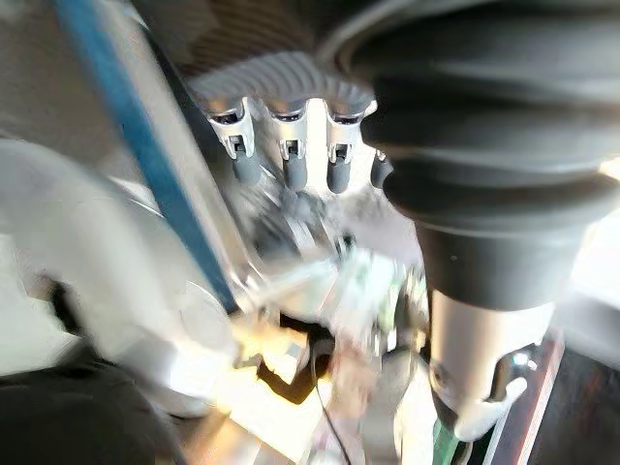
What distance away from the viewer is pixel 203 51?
78 millimetres

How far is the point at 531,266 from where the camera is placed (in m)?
0.061

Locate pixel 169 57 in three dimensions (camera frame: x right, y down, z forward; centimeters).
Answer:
(-3.9, -5.1, 8.0)

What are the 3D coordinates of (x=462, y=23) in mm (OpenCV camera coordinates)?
(21, -33, 44)

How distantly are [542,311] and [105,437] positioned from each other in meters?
0.188

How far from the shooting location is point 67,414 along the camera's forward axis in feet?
0.481

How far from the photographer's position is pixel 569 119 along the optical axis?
0.151 feet

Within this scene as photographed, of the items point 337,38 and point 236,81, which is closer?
point 337,38

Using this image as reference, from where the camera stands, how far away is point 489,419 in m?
0.099

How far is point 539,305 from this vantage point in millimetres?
66

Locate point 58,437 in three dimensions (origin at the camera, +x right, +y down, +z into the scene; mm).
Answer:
(-116, 84, 136)

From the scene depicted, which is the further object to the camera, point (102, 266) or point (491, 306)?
point (102, 266)

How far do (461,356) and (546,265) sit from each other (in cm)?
3.4

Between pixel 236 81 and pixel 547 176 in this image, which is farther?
pixel 236 81

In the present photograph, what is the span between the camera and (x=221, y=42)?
7.4 cm

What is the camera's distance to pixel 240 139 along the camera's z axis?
150 mm

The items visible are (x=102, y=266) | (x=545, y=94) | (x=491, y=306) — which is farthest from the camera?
(x=102, y=266)

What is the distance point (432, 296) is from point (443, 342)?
0.043 feet

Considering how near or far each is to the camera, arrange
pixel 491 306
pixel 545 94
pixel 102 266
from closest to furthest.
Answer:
1. pixel 545 94
2. pixel 491 306
3. pixel 102 266

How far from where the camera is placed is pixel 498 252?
61 mm

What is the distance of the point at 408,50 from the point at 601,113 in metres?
0.031

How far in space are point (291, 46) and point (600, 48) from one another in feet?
0.181

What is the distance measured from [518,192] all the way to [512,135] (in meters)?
0.011
